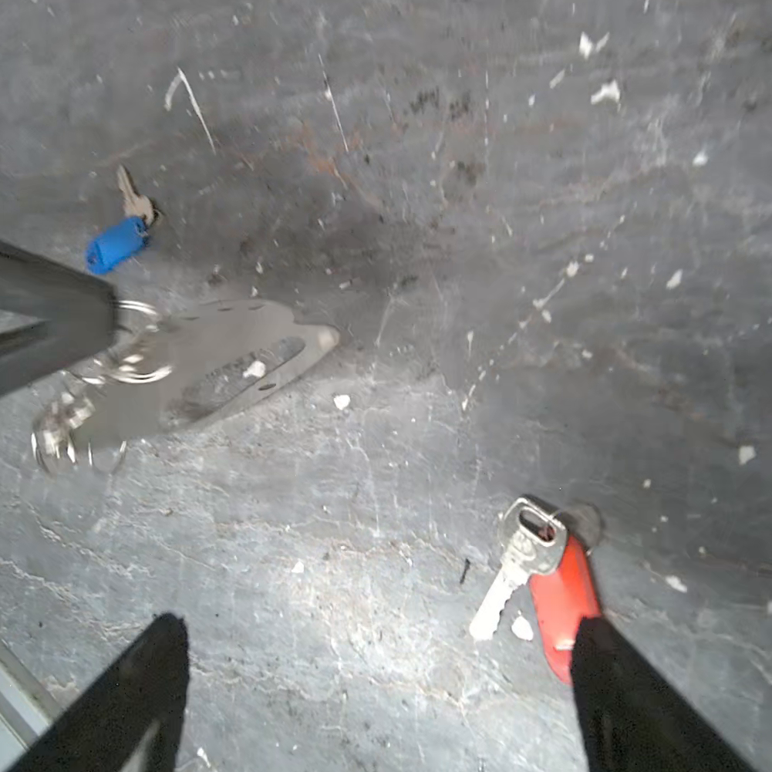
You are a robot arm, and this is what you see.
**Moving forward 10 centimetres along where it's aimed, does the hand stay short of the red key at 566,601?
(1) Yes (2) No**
2

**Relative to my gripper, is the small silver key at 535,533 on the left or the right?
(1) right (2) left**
1

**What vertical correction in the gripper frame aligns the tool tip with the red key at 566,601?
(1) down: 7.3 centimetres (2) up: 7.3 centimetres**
1

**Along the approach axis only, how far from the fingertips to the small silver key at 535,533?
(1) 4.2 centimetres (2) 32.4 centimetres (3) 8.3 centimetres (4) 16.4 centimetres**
3

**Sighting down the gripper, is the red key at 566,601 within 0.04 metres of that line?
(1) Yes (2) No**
2

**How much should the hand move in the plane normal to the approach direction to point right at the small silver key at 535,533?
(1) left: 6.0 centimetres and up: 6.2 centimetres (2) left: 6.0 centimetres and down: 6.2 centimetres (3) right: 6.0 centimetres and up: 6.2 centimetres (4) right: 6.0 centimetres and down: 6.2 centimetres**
4

